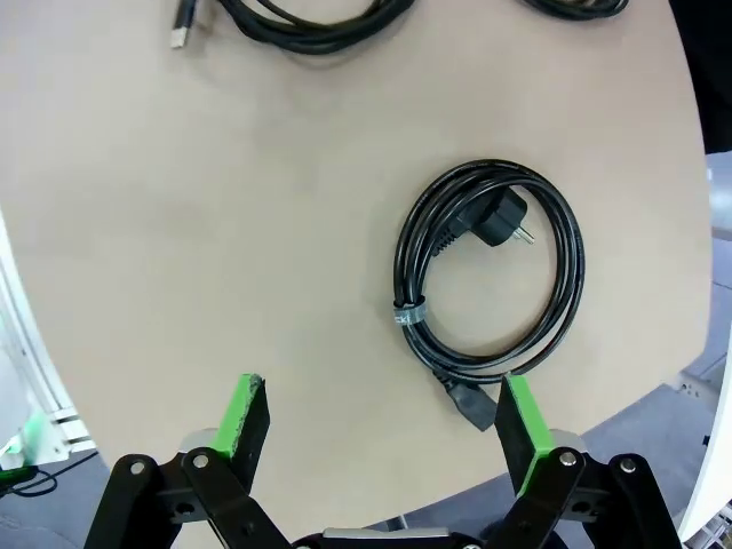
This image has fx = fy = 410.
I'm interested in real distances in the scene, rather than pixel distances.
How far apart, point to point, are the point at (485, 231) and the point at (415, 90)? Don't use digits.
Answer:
Ten centimetres.
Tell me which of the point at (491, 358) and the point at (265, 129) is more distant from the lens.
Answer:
The point at (491, 358).
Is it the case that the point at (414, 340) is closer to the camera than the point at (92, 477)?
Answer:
Yes.
